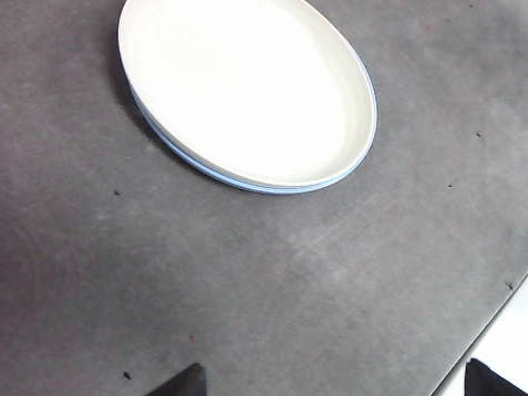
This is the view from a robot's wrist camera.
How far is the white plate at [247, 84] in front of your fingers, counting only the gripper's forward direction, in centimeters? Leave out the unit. 33.3
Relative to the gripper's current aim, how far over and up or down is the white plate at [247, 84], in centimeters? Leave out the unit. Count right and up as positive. -7.5, +5.7
